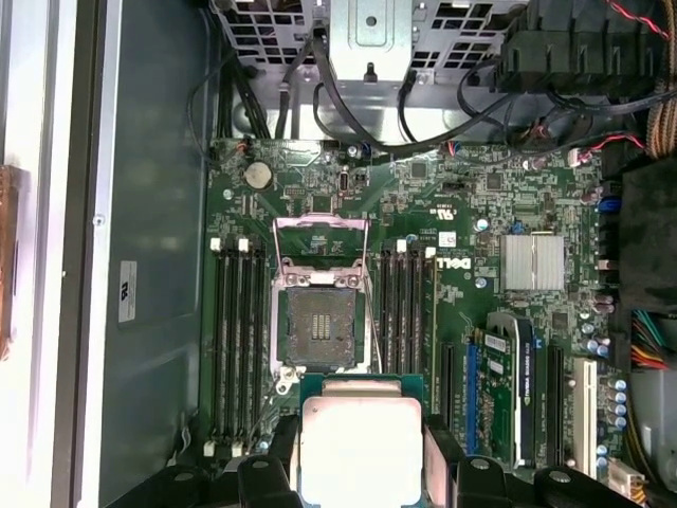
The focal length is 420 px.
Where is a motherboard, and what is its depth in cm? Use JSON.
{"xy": [445, 265], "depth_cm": 32.1}
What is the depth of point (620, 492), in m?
0.299
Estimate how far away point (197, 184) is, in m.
0.308
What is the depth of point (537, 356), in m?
0.314
